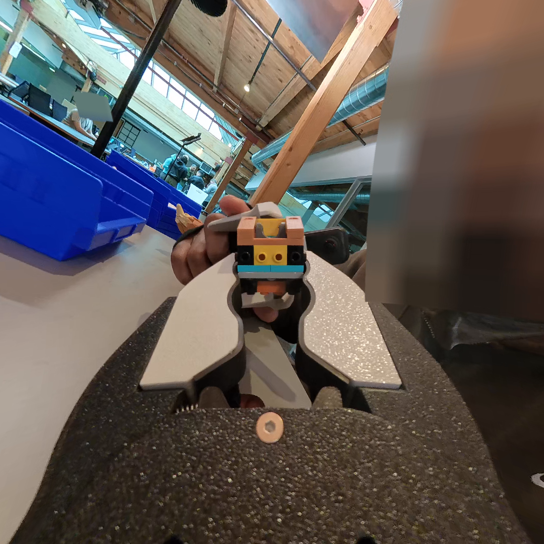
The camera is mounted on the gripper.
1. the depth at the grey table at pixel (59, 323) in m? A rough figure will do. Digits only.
0.2
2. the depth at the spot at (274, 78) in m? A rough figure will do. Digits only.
4.0
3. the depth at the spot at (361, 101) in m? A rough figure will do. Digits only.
2.3
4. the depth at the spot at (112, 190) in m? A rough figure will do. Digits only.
0.4
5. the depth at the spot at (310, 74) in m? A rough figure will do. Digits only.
3.1
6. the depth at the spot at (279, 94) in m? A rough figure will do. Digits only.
4.3
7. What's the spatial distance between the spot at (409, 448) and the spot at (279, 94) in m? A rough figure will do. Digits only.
5.4
